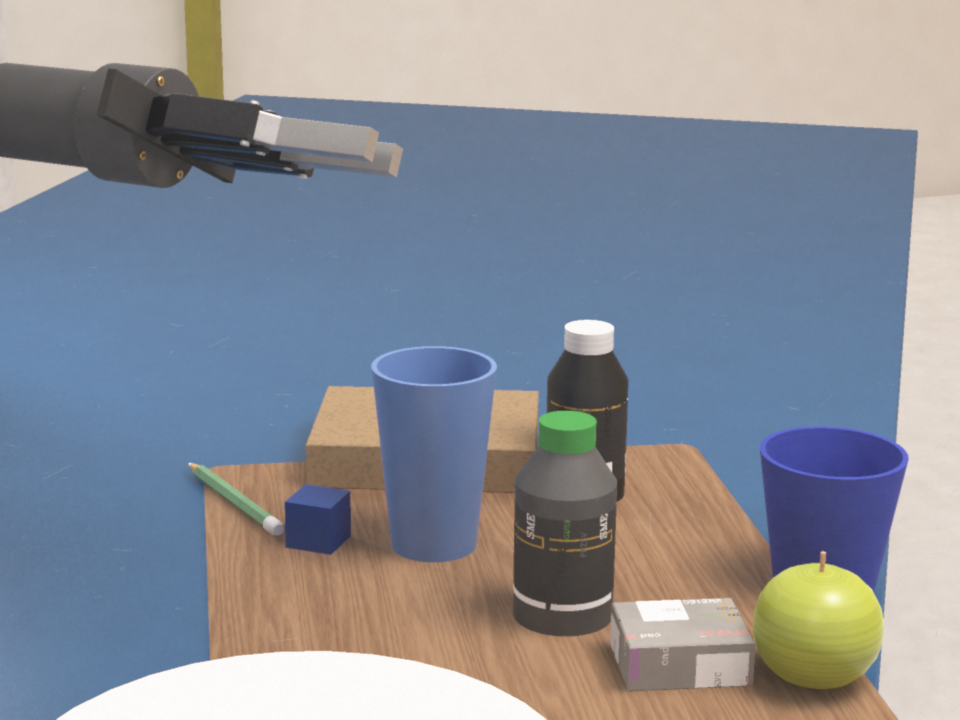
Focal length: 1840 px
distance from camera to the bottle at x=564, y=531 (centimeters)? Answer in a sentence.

It's about 95.1 cm away.

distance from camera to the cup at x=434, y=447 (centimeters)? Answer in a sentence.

It's about 102.7 cm away.

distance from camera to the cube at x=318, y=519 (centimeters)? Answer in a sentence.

It's about 106.2 cm away.

